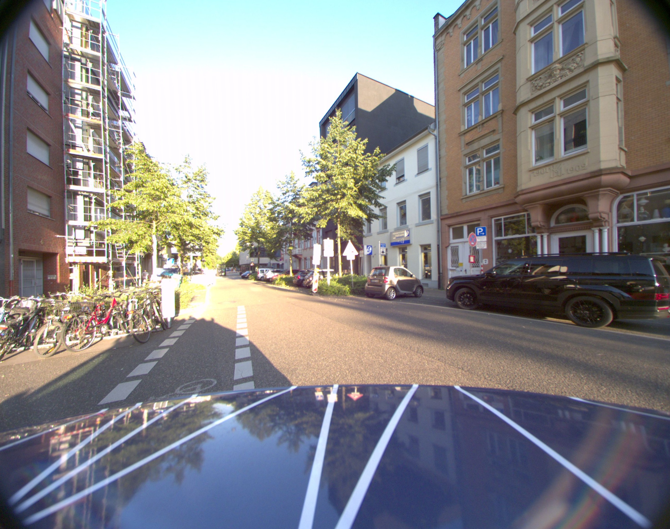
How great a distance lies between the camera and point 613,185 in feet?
24.9

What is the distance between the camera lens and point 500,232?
1232 centimetres

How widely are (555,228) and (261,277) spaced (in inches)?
1195

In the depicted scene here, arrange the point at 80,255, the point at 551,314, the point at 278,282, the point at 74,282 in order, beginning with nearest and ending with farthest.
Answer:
the point at 551,314
the point at 80,255
the point at 74,282
the point at 278,282

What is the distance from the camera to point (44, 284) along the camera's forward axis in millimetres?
12877

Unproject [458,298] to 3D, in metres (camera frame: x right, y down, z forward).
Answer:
(4.02, 1.03, 7.76)

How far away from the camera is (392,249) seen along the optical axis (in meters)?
18.5

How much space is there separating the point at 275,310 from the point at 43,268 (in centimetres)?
1430

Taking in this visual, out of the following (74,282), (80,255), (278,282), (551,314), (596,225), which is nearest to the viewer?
(551,314)

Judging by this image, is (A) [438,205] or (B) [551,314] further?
(A) [438,205]

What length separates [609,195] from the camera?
309 inches

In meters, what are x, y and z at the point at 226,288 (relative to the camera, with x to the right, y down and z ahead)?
(-9.71, 1.89, 20.80)

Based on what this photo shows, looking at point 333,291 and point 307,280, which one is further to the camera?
point 307,280

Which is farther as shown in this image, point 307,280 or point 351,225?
point 307,280

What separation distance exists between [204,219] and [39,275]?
911 cm

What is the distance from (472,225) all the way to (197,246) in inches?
878

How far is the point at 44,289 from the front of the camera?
1288cm

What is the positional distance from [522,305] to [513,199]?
7019mm

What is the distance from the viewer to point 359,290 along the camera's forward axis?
12.7 m

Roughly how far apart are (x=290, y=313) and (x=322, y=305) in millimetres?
1976

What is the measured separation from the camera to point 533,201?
9.34 meters

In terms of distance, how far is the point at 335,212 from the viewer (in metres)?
15.4

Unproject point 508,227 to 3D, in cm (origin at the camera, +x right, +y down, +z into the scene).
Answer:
(924, -211, 1259)
